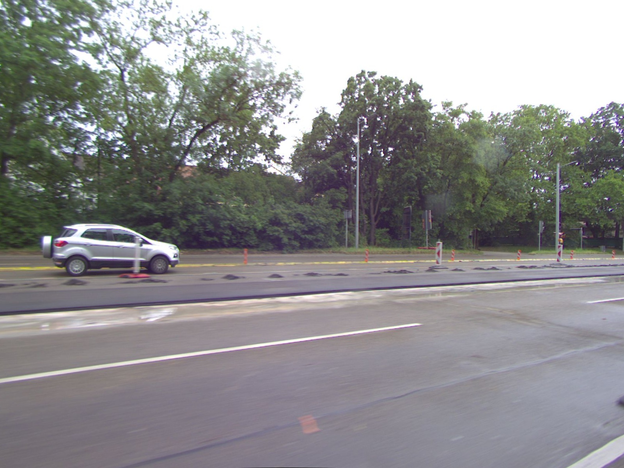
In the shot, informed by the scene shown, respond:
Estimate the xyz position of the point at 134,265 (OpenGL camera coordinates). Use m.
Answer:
(-5.59, -0.95, -11.80)

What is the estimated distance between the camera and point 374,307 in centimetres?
802

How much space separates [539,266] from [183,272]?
17.7m

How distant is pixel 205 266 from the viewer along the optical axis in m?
15.3

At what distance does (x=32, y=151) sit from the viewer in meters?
19.4

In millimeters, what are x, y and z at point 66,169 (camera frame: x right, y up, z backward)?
(-15352, 3850, -23137)

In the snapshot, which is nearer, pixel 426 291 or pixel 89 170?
pixel 426 291

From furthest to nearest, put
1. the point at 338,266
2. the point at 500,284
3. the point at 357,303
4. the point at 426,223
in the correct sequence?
the point at 426,223 > the point at 338,266 > the point at 500,284 > the point at 357,303

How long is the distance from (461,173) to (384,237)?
9369mm

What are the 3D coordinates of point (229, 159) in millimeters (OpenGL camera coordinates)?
(-6975, 6008, -31967)

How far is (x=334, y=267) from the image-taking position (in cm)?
1599

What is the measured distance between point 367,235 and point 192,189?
56.5 ft

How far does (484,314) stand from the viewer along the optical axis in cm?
753

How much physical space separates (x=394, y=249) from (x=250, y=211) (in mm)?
12173

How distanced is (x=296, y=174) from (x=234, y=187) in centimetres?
876

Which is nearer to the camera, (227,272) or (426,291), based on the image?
(426,291)

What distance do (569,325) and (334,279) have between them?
20.9 ft

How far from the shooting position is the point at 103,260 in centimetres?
1208

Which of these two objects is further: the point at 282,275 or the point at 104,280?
the point at 282,275

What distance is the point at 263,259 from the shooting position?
19363 millimetres

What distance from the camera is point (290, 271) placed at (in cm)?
1432

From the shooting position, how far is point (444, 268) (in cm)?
1749

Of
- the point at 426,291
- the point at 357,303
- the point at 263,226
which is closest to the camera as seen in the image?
the point at 357,303
